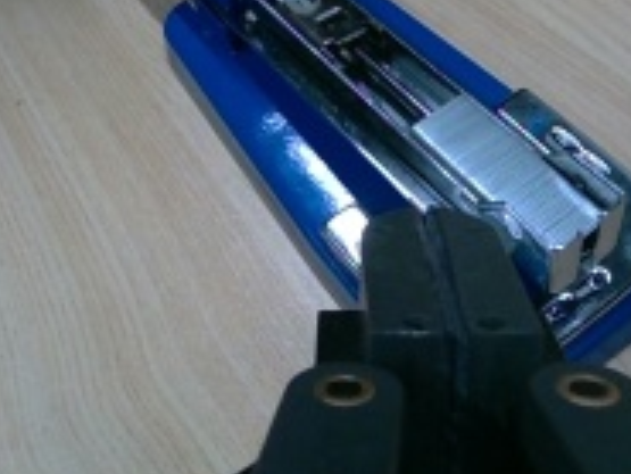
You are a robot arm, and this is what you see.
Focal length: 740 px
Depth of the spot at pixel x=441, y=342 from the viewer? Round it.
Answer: The spot at pixel x=441, y=342 sits about 7 cm away.
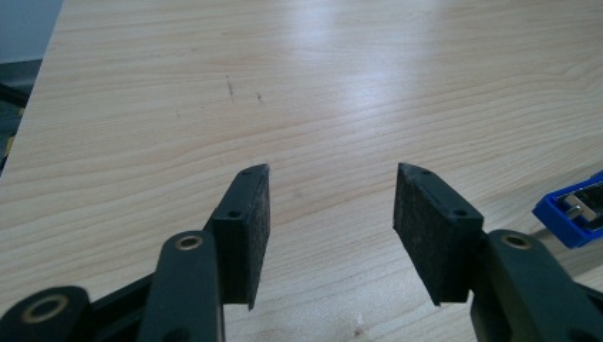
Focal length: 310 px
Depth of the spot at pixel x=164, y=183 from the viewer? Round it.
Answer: The spot at pixel x=164, y=183 sits about 19 cm away.
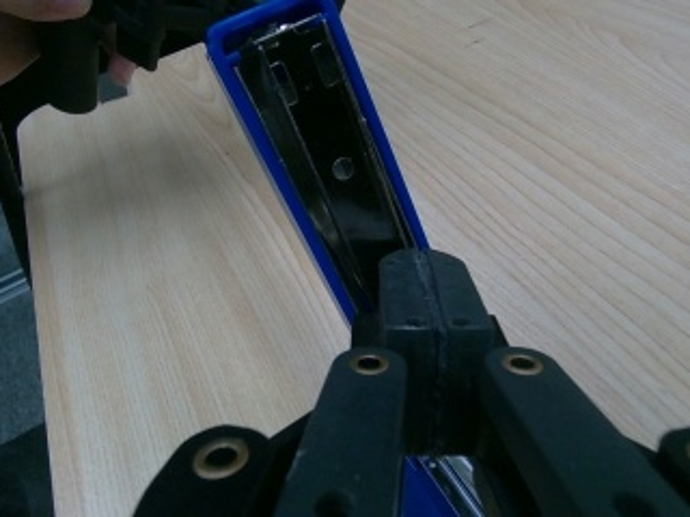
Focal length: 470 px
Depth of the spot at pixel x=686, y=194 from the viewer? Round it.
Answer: The spot at pixel x=686, y=194 sits about 19 cm away.
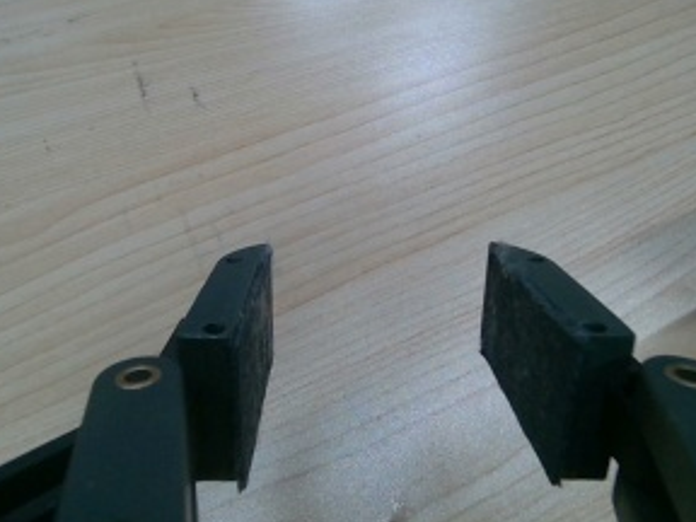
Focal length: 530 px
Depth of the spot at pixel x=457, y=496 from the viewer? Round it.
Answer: The spot at pixel x=457, y=496 sits about 13 cm away.
